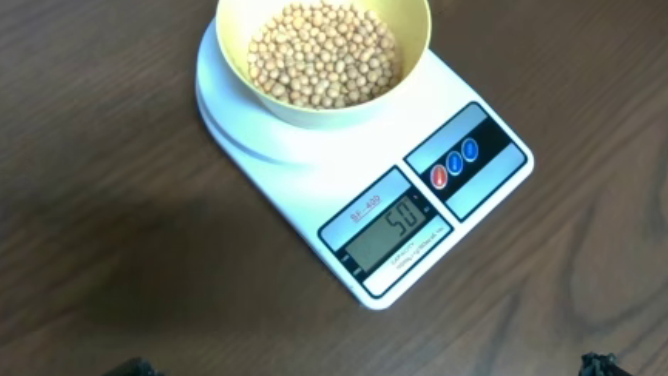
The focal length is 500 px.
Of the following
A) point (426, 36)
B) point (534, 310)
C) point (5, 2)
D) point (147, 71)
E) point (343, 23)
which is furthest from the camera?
point (5, 2)

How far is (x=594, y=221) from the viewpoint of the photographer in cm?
33.0

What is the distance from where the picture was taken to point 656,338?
30.0 cm

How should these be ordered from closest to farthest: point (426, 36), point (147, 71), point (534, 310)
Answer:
point (426, 36)
point (534, 310)
point (147, 71)

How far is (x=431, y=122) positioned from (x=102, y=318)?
0.239 meters

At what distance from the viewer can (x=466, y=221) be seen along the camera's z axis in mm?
315

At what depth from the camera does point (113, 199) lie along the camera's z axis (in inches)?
13.35

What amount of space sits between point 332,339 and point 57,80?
10.47 inches

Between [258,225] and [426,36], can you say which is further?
[258,225]

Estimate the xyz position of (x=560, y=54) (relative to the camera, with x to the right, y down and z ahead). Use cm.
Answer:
(17.6, -10.4, 38.0)

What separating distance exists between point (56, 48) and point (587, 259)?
403 mm

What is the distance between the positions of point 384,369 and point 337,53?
0.649ft

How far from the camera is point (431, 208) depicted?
1.035ft

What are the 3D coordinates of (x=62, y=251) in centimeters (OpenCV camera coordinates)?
(-17.0, 4.1, 32.6)

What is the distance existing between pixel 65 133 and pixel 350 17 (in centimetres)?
20.9

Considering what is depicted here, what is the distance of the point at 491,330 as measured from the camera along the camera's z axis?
0.304m

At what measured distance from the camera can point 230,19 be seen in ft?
0.992

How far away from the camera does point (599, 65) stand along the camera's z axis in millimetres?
377

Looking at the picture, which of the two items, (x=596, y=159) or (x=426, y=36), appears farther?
(x=596, y=159)

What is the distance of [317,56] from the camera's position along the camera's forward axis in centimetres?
32.1

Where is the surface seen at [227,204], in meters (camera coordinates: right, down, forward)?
(-0.069, 0.011, 0.337)

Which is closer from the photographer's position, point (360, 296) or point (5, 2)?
point (360, 296)

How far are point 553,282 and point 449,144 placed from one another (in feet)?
0.372
